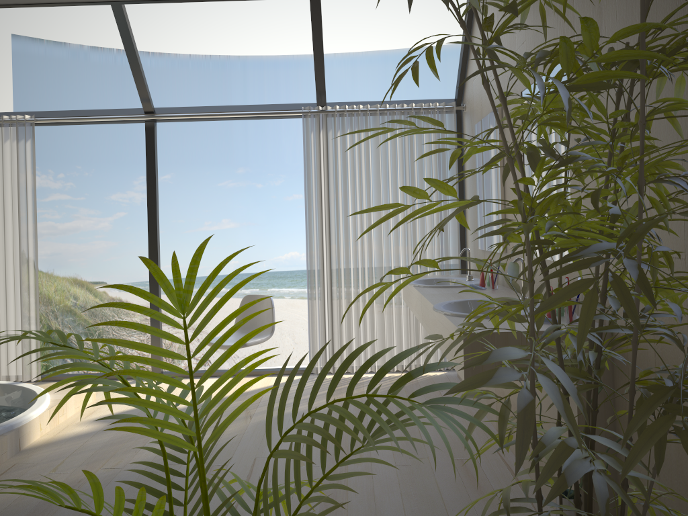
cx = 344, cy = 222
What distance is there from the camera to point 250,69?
1498 cm

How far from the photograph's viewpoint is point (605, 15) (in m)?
2.10

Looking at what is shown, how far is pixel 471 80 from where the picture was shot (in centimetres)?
434

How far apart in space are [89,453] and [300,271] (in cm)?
1185

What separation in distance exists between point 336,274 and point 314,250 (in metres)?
0.27

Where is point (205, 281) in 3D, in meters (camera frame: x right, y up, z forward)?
(-0.19, -0.08, 0.81)

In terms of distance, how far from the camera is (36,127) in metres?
13.1

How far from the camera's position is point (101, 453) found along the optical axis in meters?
3.14

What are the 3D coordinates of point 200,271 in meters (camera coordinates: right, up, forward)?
(-3.55, -1.21, 14.72)

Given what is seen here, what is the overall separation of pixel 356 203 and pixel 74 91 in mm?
11370

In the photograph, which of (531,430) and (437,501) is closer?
(531,430)

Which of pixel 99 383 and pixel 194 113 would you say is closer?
pixel 99 383

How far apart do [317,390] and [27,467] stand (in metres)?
2.69

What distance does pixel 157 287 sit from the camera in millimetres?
4734

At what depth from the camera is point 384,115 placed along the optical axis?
460 cm

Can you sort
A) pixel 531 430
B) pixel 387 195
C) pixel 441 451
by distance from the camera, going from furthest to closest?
pixel 387 195, pixel 441 451, pixel 531 430

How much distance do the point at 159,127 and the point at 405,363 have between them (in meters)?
11.5

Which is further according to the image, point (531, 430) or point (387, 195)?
point (387, 195)

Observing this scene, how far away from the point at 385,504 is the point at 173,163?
13124mm

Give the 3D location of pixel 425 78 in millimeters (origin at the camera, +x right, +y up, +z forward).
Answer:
(2012, 3533, 14658)

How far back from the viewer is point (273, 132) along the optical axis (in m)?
15.0

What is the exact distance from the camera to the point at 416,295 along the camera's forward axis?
3.55 meters

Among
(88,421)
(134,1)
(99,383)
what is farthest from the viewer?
(134,1)
